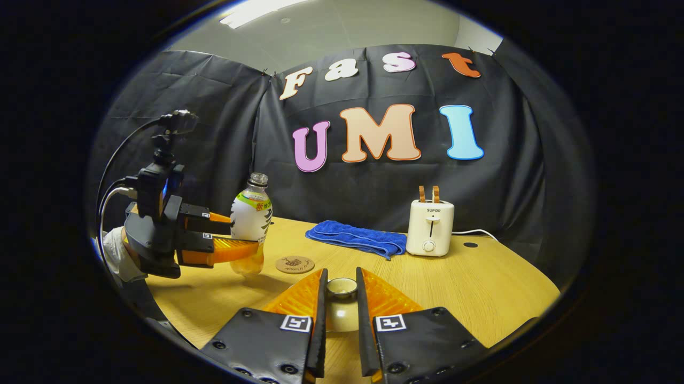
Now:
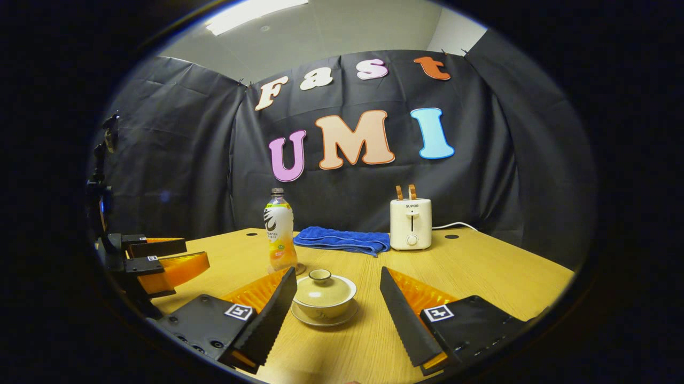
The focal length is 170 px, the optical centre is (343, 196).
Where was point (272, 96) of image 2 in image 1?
[297, 86]
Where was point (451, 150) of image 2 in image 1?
[480, 152]
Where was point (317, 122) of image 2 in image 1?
[342, 114]
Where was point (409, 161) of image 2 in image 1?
[436, 160]
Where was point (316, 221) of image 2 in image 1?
[336, 214]
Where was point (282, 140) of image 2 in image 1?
[305, 129]
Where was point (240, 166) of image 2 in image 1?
[262, 154]
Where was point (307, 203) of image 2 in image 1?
[328, 195]
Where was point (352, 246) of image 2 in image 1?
[366, 245]
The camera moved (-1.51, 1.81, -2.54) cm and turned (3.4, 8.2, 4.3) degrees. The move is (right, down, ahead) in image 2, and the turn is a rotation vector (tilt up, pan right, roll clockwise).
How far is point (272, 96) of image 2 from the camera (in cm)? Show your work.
In image 1: (297, 86)
Lens distortion: too large to triangulate
Depth ≈ 107.0 cm
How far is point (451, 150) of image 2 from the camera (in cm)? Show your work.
In image 1: (480, 152)
Lens distortion: too large to triangulate
Depth ≈ 64.8 cm
